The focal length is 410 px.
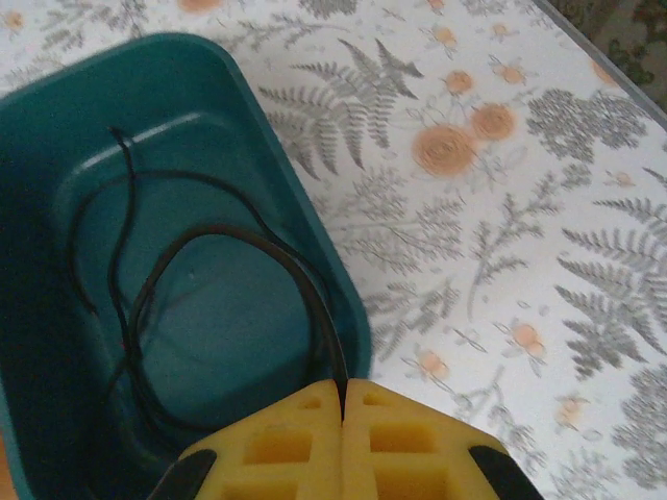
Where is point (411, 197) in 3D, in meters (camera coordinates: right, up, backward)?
(0.048, 0.034, -0.265)

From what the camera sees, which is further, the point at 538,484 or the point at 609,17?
the point at 609,17

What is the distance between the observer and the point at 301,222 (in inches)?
8.38

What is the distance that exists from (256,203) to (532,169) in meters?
0.182

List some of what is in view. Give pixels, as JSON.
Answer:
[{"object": "black strand", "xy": [158, 269]}]

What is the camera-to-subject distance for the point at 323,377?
0.761ft

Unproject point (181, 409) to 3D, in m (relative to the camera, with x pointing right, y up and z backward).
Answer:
(-0.089, -0.092, -0.232)

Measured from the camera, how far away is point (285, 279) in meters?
0.251

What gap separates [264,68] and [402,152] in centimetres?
12.4

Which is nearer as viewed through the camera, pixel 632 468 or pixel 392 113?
pixel 632 468

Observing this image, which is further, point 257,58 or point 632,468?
point 257,58

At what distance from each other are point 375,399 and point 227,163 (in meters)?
0.230

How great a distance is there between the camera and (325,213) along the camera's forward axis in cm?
26.5

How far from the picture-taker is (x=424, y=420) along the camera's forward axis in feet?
0.235

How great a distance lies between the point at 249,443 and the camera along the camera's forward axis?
6.7 cm

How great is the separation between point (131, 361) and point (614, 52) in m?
0.430

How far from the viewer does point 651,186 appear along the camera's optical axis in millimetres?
257

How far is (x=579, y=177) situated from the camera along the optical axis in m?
0.262
